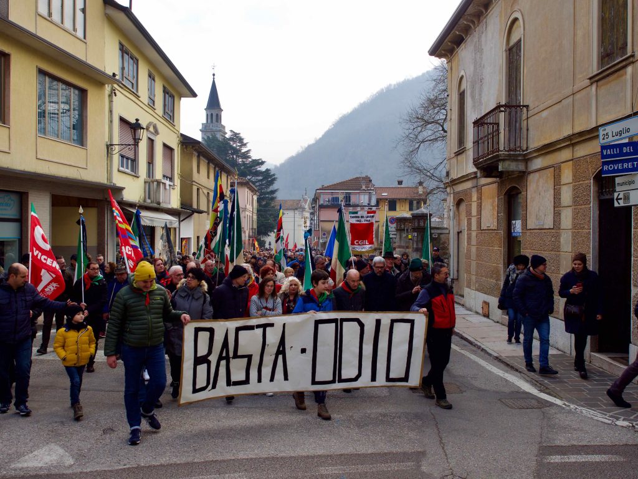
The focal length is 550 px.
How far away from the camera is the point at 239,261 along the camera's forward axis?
33.5ft

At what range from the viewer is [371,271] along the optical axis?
894 cm

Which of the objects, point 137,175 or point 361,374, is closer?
point 361,374

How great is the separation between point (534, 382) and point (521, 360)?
147 centimetres

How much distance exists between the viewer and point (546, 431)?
19.1 ft

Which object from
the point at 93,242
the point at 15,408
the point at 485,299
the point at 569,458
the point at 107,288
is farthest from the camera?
the point at 93,242

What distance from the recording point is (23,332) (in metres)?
6.27

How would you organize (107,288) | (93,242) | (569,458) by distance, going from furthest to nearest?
(93,242) > (107,288) > (569,458)

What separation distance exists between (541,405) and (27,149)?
1305 centimetres

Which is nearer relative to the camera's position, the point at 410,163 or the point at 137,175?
the point at 137,175

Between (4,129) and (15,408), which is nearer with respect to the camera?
(15,408)

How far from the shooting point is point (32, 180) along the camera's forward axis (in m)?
14.1

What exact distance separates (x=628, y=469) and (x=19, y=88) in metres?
14.4

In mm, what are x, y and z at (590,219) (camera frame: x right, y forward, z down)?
(4739, 9531, -342)

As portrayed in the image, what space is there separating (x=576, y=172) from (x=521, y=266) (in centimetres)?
201

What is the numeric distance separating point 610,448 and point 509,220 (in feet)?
30.3

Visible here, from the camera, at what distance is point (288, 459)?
16.4ft

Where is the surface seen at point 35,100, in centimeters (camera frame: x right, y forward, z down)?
(-726, 1399, -356)

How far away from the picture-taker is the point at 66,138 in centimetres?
1575

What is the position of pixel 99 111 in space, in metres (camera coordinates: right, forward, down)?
(-6.97, 17.36, -4.06)

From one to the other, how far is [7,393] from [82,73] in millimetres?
12291

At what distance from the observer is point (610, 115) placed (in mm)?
8992

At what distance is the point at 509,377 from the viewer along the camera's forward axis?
8375 mm
